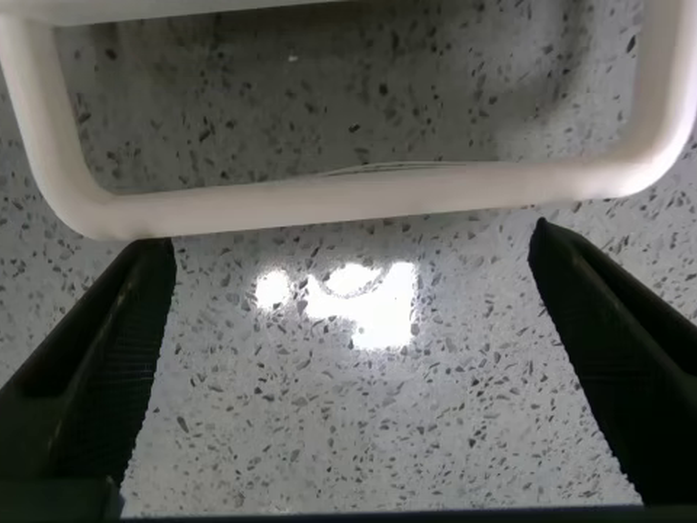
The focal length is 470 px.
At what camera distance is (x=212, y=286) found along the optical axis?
0.16m

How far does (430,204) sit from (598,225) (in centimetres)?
8.1

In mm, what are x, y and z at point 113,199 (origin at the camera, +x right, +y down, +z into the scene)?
(-56, -15, 108)

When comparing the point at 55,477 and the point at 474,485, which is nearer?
the point at 55,477

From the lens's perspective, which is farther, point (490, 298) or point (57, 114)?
point (490, 298)

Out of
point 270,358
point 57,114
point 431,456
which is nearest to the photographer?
point 57,114

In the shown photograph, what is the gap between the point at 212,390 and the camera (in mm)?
170

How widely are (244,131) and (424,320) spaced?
88 mm

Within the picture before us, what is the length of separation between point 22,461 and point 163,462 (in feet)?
0.44

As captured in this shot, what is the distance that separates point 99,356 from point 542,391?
0.16 meters

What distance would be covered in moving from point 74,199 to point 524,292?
0.14 m

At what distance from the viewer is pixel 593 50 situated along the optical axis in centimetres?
14.3

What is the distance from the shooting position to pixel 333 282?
0.16 meters

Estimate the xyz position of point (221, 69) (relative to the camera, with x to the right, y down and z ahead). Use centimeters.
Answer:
(-3.7, -5.7, 13.5)

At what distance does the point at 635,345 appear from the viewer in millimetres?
83

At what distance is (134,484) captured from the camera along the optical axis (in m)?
0.18

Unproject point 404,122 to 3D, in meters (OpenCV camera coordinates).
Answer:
(0.017, -0.043, 0.145)

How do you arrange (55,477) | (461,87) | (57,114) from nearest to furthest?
(55,477) < (57,114) < (461,87)

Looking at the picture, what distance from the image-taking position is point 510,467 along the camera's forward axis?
0.19m

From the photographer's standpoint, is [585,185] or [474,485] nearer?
[585,185]

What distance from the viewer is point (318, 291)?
161mm

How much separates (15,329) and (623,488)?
9.71 inches

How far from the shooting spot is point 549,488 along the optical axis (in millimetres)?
199
